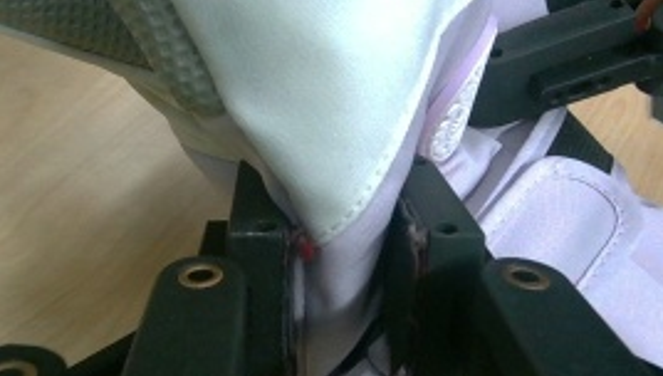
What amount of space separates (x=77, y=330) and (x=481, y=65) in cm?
16.5

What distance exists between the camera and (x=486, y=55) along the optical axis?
0.096 m

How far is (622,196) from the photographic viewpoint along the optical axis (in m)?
0.119

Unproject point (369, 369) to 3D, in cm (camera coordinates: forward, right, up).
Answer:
(9.1, 0.6, -3.0)

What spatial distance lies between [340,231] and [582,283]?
0.044 metres

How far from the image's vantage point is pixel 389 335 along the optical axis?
88 mm

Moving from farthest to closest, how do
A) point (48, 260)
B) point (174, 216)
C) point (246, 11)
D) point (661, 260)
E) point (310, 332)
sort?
1. point (174, 216)
2. point (48, 260)
3. point (661, 260)
4. point (310, 332)
5. point (246, 11)

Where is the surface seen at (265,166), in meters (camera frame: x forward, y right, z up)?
(0.085, -0.011, 0.003)

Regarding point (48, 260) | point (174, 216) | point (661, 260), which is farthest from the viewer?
point (174, 216)

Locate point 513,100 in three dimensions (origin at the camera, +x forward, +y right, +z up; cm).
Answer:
(12.0, 3.9, 1.9)

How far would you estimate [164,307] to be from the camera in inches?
2.53

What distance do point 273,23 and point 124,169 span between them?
0.169m

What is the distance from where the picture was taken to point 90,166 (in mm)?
213

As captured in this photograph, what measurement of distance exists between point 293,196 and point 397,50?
26 millimetres

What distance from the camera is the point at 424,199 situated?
0.279 feet

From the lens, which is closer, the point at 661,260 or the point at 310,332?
the point at 310,332

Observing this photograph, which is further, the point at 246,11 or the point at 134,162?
the point at 134,162

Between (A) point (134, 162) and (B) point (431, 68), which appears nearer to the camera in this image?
(B) point (431, 68)

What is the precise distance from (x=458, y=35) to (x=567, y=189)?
0.049 metres

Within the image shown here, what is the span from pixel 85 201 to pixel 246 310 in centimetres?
16.5

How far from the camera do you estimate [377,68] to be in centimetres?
7.5

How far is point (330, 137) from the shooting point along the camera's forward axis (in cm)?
7.6

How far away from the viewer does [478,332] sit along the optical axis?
71 mm
